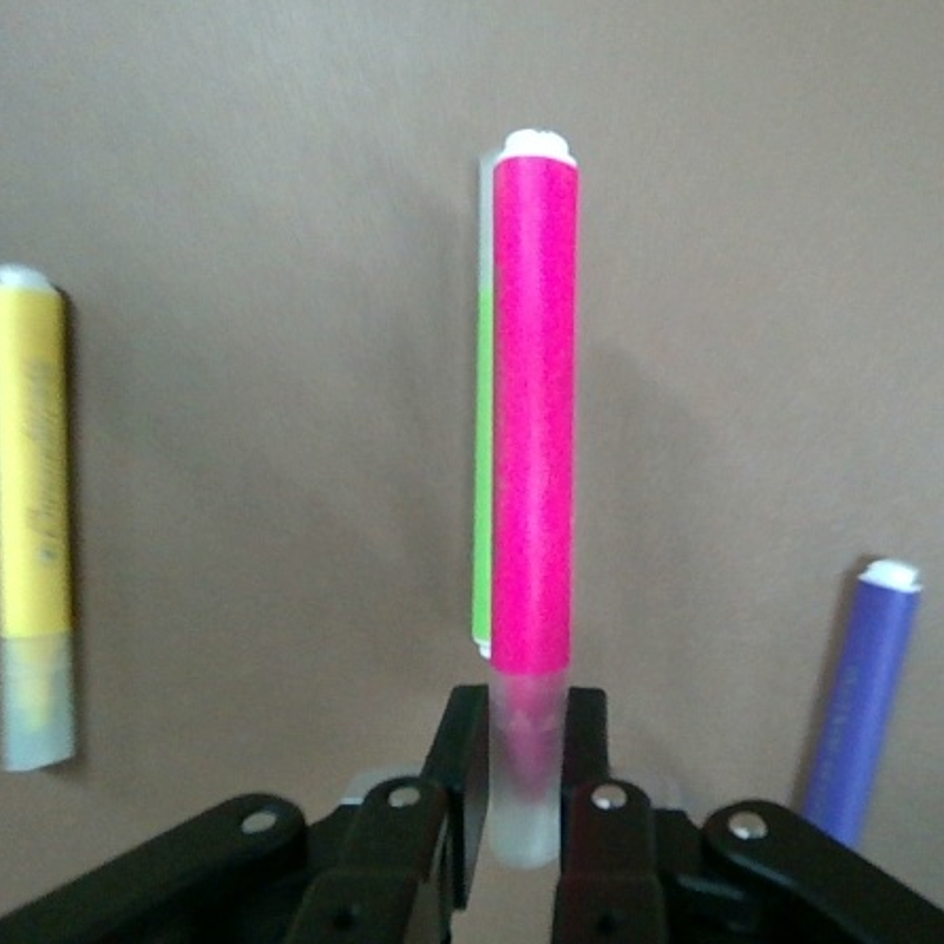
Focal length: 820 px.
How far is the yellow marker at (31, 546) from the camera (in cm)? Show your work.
True size: about 13.2 cm
Opposite edges: (25, 267), (36, 766)
Apparent size = sqrt((36 - 25)^2 + (766 - 267)^2) = 499 px
Distance = focal length * true size / apparent size = 820 * 13.2 / 499 = 21.7 cm
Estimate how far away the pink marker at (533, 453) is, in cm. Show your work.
True size: about 12.4 cm
Opposite edges: (531, 866), (536, 132)
Apparent size = sqrt((536 - 531)^2 + (866 - 132)^2) = 734 px
Distance = focal length * true size / apparent size = 820 * 12.4 / 734 = 13.9 cm
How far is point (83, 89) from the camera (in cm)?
22.2
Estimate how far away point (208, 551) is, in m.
0.22
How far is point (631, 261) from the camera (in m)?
0.22
